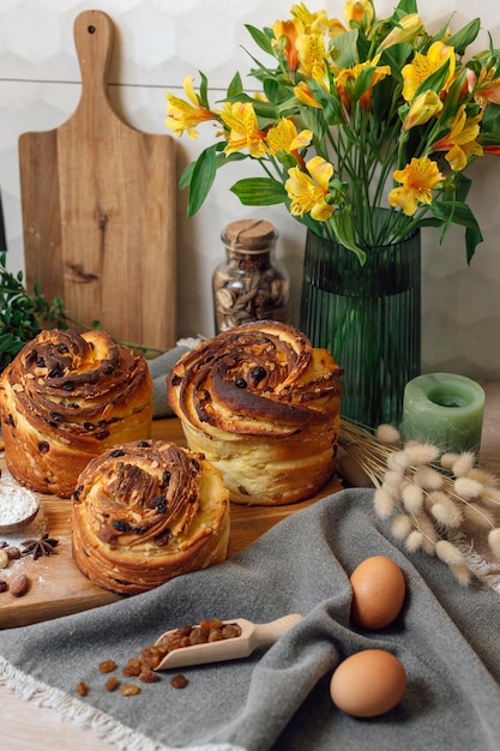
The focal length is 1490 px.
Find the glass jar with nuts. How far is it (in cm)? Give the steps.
Position in the image: (250, 277)
Edges: (247, 322), (252, 220)
Span in the image = sqrt((252 - 247)**2 + (322 - 220)**2) = 102 px
Physical span ~ 9.9 cm
Distance = focal length * physical span / span in the image = 1490 * 9.9 / 102 = 144.6 cm
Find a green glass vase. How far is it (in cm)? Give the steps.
Position in the image: (367, 320)
Edges: (350, 251), (384, 421)
Span in the image = sqrt((384 - 350)**2 + (421 - 251)**2) = 173 px
Physical span ~ 16.0 cm
Distance = focal length * physical span / span in the image = 1490 * 16.0 / 173 = 137.8 cm
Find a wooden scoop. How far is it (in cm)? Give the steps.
Position in the image: (229, 644)
Edges: (155, 668), (301, 619)
Span in the image = sqrt((301 - 155)**2 + (668 - 619)**2) = 154 px
Physical span ~ 11.8 cm
Distance = focal length * physical span / span in the image = 1490 * 11.8 / 154 = 114.2 cm
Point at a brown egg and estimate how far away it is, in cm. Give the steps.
Position in the image: (377, 593)
Edges: (371, 630), (383, 556)
Span in the image = sqrt((383 - 371)**2 + (630 - 556)**2) = 75 px
Physical span ~ 5.9 cm
Distance = focal length * physical span / span in the image = 1490 * 5.9 / 75 = 117.2 cm
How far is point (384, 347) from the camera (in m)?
1.38
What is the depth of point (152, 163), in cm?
149.0
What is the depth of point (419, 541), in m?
1.22
